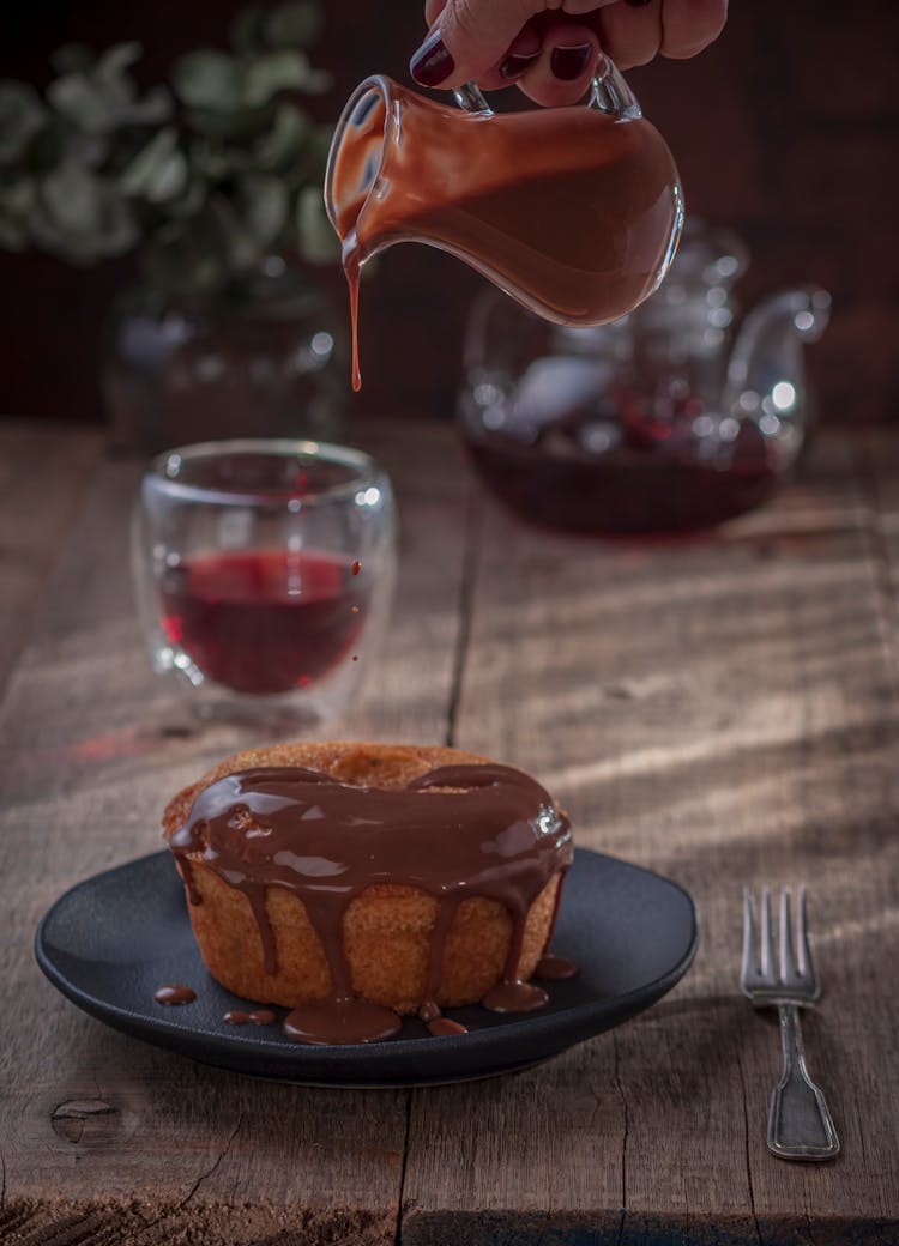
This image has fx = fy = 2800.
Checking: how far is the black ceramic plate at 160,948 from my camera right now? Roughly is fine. 81 centimetres
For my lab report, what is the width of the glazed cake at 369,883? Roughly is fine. 11 centimetres
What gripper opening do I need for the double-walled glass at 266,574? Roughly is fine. 10 centimetres
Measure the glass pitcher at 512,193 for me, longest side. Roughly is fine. 10 centimetres
